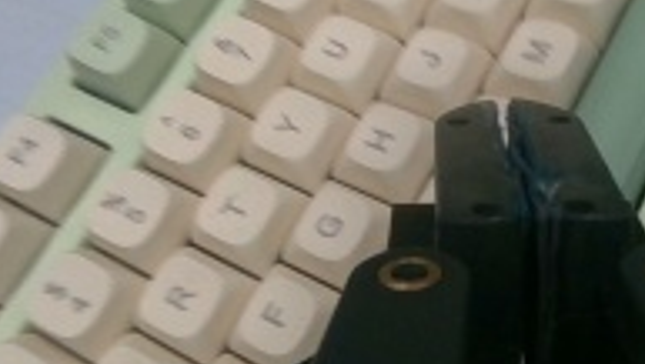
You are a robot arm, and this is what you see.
Report the depth value at the spot at 255,318. -> ~0.132 metres.
Estimate the camera's range to the keyboard at pixel 262,145. -> ~0.145 metres.
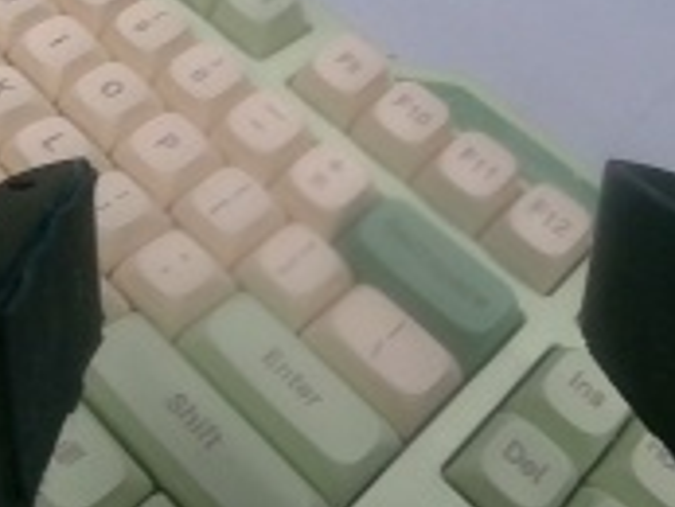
Report the depth value at the keyboard at pixel 40,79. -> ~0.182 metres.
Estimate the camera's range to the spot at 563,271. -> ~0.181 metres.
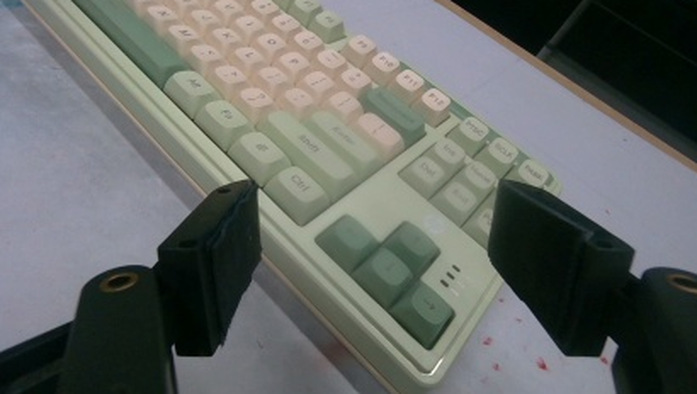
Report the depth value at the green arrow keys at pixel 386,265. -> ~0.138 metres.
Estimate the camera's range to the spot at 595,60. -> ~1.389 metres.
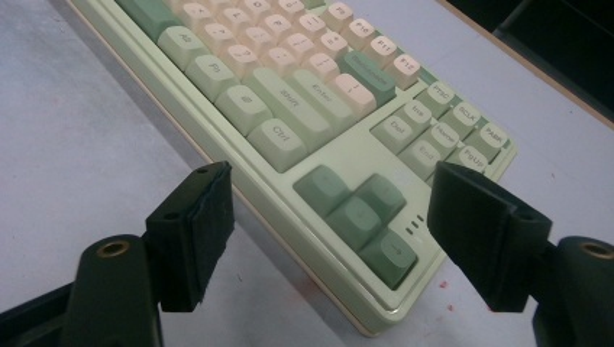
Report the depth value at the green arrow keys at pixel 358,213. -> ~0.126 metres.
Estimate the camera's range to the spot at 532,161. -> ~0.253 metres.
